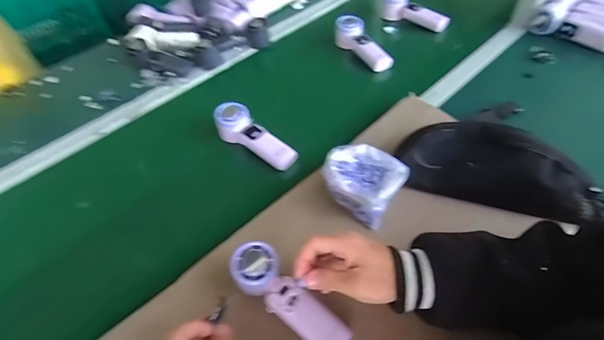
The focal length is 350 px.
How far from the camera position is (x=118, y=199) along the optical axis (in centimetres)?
60.8

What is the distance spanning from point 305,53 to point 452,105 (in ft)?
1.27

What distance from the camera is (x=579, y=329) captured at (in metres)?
0.28

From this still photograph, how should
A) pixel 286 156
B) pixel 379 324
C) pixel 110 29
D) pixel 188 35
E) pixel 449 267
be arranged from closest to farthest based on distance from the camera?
1. pixel 449 267
2. pixel 379 324
3. pixel 286 156
4. pixel 188 35
5. pixel 110 29

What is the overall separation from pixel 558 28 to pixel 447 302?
28.58 inches

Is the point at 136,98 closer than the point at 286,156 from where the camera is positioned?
No

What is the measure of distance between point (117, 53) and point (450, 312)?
91.5 cm

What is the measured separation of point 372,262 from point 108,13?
5.277ft

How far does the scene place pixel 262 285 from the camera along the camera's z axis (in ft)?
1.36

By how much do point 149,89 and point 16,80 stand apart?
0.36m

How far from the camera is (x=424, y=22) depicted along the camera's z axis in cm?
83.4

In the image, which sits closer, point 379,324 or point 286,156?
point 379,324

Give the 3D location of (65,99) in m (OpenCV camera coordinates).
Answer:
(-0.518, -0.154, 0.761)

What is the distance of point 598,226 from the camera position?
366mm

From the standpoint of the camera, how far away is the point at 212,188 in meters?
0.61

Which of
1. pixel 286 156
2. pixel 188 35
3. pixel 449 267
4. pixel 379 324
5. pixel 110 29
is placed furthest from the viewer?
pixel 110 29

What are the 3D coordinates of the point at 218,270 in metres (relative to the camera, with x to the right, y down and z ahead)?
(-0.120, 0.146, 0.501)

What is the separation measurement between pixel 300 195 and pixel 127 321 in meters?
0.28

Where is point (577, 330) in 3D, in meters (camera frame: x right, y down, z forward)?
(0.226, 0.132, 0.286)

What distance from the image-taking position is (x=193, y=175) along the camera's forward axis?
62.3 centimetres

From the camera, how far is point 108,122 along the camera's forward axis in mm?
711

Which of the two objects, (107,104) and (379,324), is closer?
(379,324)

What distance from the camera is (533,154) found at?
0.47 metres
